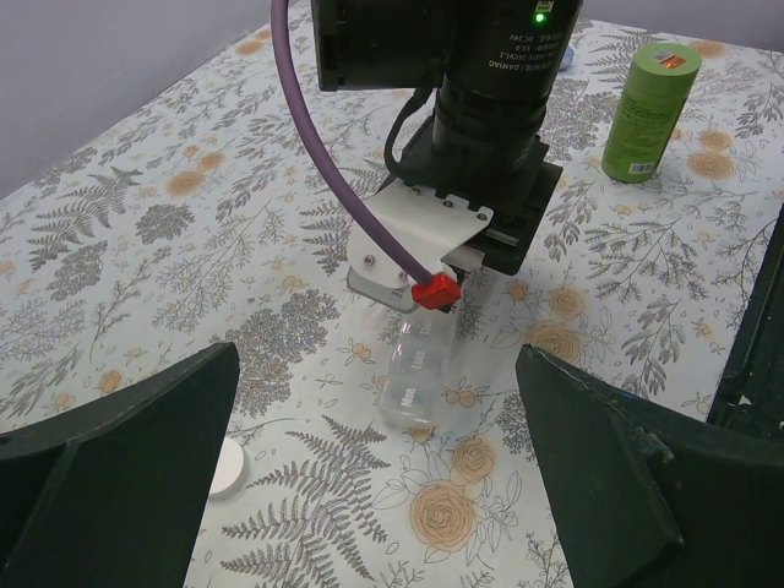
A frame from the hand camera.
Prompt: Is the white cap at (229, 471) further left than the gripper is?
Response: yes

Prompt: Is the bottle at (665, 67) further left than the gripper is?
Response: no

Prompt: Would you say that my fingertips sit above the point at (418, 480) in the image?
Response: Yes.

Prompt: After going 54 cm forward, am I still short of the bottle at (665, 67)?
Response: no

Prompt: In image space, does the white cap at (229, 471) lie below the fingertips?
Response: Yes.

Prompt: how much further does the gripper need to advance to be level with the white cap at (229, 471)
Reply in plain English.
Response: The along-axis distance from the fingertips to the white cap at (229, 471) works out to 33 mm.

